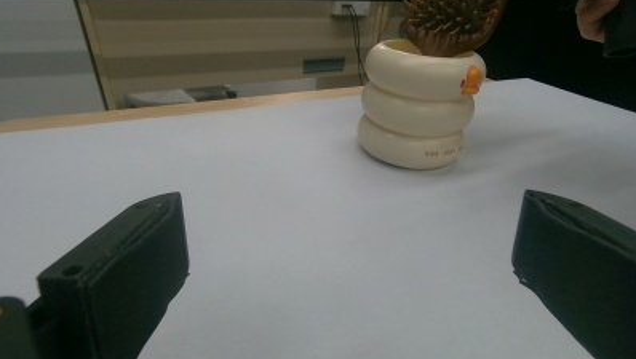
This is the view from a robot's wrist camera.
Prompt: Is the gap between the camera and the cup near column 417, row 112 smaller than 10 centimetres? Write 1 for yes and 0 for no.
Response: 0

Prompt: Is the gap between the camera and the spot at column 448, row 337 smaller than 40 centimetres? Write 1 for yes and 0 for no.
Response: 1

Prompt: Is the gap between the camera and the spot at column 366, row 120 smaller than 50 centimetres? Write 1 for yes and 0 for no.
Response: 1

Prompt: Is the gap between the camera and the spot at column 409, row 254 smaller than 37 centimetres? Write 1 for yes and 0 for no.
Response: 1

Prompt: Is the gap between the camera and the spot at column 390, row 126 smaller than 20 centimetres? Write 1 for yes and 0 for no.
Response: 0

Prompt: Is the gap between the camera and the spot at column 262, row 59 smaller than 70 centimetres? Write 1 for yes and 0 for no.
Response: 0

